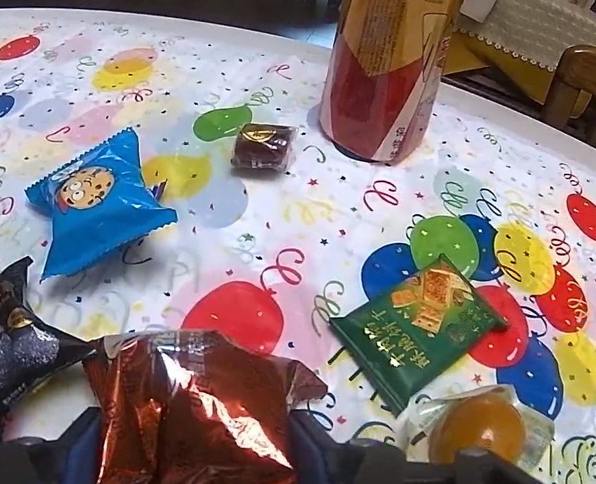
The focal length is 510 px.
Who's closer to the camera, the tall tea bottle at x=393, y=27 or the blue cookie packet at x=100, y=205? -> the blue cookie packet
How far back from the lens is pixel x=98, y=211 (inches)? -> roughly 8.3 in
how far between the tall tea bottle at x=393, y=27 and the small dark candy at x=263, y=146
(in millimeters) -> roughly 100 mm
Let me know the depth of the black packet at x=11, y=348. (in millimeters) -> roughly 173 mm
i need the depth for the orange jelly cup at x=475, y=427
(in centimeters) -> roughly 18.1 cm
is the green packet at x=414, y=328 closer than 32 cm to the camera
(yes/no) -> yes
